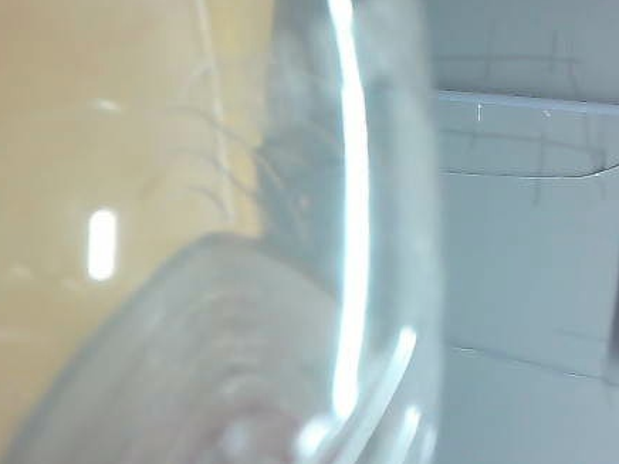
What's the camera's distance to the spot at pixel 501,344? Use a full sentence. Seen from the camera, the spot at pixel 501,344 lies at a depth of 1.65m.
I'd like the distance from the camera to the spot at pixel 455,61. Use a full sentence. As far as I can tell, the spot at pixel 455,61 is 1.55m from the camera.
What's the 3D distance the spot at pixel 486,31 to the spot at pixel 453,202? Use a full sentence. The estimated distance from the spot at pixel 453,202 to the spot at pixel 486,31 is 0.41m.
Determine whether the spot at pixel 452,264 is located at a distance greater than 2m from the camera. No.
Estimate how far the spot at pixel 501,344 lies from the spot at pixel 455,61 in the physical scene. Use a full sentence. From the spot at pixel 455,61 to the spot at pixel 501,344 it is 0.70m.
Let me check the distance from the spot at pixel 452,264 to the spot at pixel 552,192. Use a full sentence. The distance separating the spot at pixel 452,264 and the spot at pixel 552,192 is roughly 0.29m.
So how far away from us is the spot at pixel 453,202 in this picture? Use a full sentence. In this image, the depth of the spot at pixel 453,202 is roughly 1.60m.
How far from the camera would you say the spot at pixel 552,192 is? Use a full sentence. The spot at pixel 552,192 lies at roughly 1.59m from the camera.
